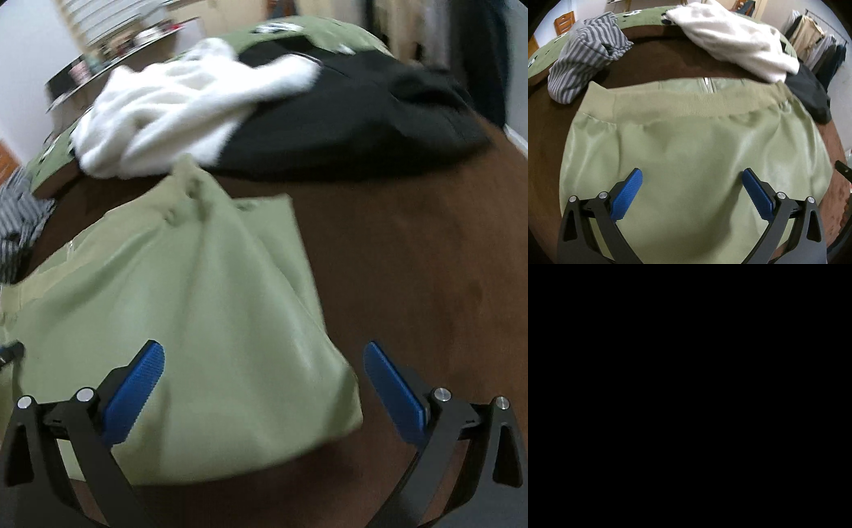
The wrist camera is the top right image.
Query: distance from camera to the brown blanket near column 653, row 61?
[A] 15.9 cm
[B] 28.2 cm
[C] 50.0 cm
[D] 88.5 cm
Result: [B] 28.2 cm
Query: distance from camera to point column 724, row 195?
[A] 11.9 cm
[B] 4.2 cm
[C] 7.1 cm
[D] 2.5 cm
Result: [A] 11.9 cm
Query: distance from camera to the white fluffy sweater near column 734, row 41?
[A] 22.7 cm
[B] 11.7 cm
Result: [A] 22.7 cm
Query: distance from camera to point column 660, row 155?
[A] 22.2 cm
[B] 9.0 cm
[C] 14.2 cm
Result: [C] 14.2 cm
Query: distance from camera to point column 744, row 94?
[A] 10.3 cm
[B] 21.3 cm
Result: [B] 21.3 cm
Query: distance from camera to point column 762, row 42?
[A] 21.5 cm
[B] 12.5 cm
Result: [A] 21.5 cm
